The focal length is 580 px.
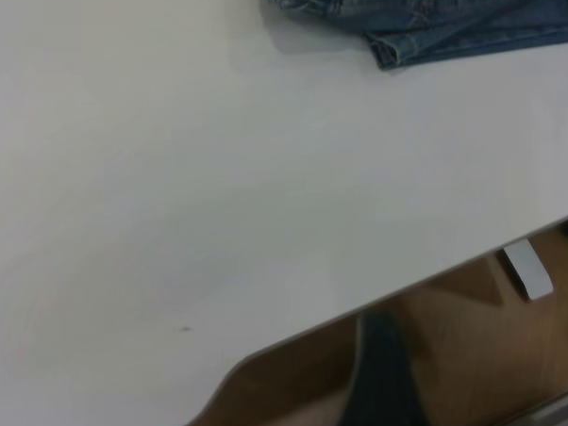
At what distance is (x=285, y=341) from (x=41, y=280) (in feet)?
0.570

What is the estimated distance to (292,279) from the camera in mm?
401

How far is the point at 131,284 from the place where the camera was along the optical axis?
40.0cm

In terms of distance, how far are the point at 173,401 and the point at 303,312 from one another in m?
0.100

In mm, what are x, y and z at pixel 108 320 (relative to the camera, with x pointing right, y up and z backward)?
(-117, -72, -389)

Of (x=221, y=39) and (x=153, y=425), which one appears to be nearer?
(x=153, y=425)

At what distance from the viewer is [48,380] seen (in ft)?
1.222

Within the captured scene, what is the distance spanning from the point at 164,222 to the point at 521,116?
0.983ft

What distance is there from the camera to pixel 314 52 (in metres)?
0.497

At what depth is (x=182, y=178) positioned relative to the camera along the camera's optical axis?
440 millimetres

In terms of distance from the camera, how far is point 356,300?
1.290ft

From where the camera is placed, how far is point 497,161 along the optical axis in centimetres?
45.2

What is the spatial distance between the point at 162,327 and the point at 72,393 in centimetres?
6.7

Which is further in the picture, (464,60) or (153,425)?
(464,60)

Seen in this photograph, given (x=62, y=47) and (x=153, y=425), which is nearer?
(x=153, y=425)

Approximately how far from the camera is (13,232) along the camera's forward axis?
42.0 centimetres

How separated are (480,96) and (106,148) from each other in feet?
1.007

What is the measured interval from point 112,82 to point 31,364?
0.230 m

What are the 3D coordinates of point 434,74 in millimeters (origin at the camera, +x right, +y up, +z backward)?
(128, 117, -492)

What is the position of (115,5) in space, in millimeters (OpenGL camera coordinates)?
(-147, 182, -513)

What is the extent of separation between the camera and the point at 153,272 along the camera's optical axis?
404 mm
